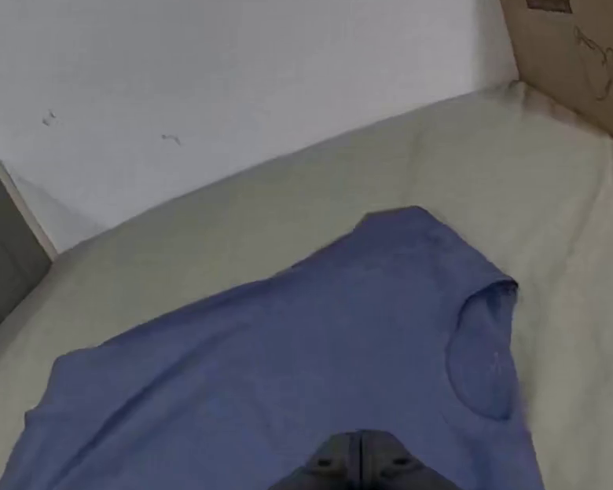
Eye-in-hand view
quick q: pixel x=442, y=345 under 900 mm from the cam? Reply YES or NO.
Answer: YES.
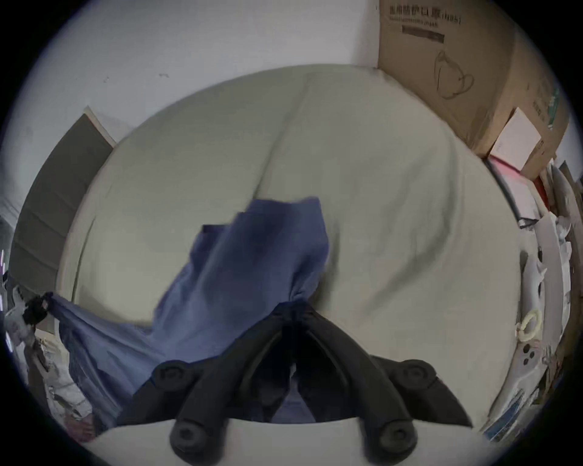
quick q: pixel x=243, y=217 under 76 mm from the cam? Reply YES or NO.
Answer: NO.
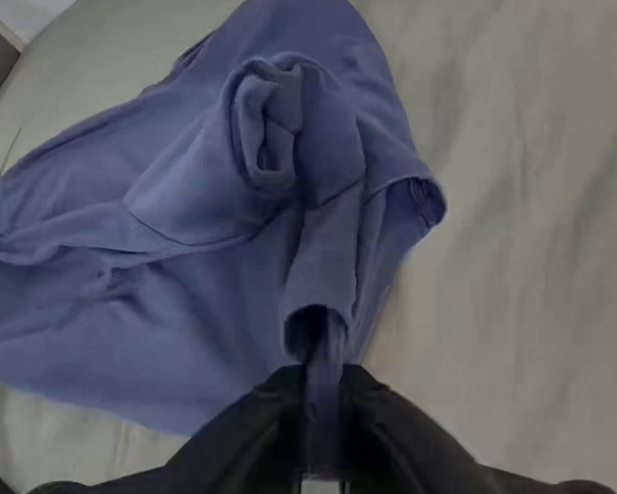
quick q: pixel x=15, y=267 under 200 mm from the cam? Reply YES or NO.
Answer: NO.
